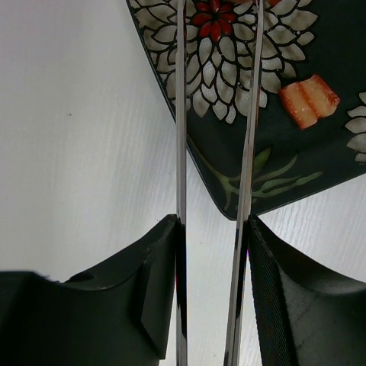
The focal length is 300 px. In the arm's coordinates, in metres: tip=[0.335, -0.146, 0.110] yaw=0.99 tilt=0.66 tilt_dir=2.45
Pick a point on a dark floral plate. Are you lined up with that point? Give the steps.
Dark floral plate: at (358, 54)
Spot straight below the gripper: (204, 190)
Offset right in the image ≈ 0.114 m
Offset up in the image ≈ 0.095 m
Image right, in the arm's axes = (cos(yaw), sin(yaw)) = (cos(0.99), sin(0.99)) = (0.549, 0.836)
Image up, in the arm's axes = (-sin(yaw), cos(yaw)) = (-0.836, 0.549)
Move = offset right * image right + offset up * image up = 0.114 * (0.549, 0.836) + 0.095 * (-0.836, 0.549) = (-0.017, 0.147) m
New position = tip + move = (0.335, -0.146) + (-0.017, 0.147) = (0.318, 0.001) m
Distance to move = sqrt((-0.017)^2 + 0.147^2) = 0.148 m
Lined up (within 0.02 m)? 0.148 >= 0.02, so no
